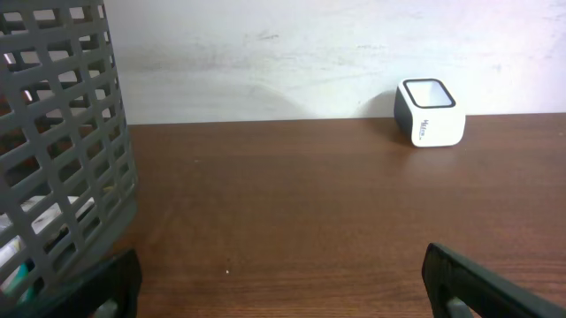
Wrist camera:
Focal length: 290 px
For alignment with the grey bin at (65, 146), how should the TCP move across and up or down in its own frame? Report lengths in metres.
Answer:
0.191 m to the left, 0.027 m down.
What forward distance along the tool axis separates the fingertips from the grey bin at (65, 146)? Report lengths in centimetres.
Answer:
~15.8 cm.
